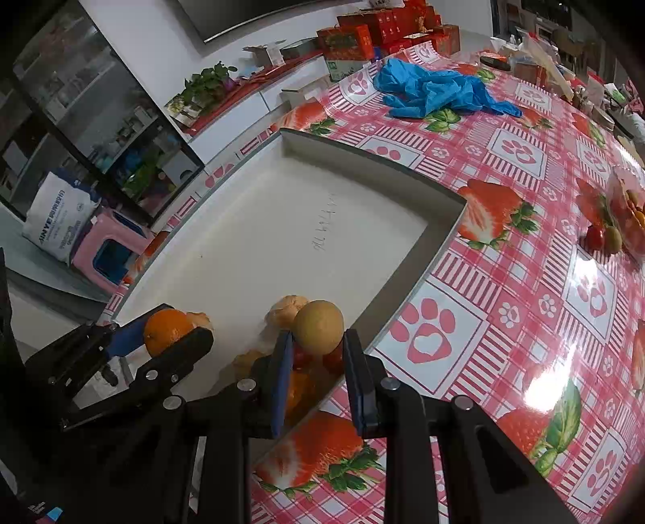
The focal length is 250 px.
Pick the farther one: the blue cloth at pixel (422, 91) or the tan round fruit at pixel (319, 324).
The blue cloth is the more distant one.

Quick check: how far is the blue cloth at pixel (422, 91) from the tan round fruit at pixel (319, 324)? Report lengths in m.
Roughly 0.33 meters.

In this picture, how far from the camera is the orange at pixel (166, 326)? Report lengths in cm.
About 13 centimeters.

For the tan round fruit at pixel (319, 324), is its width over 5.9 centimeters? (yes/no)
No

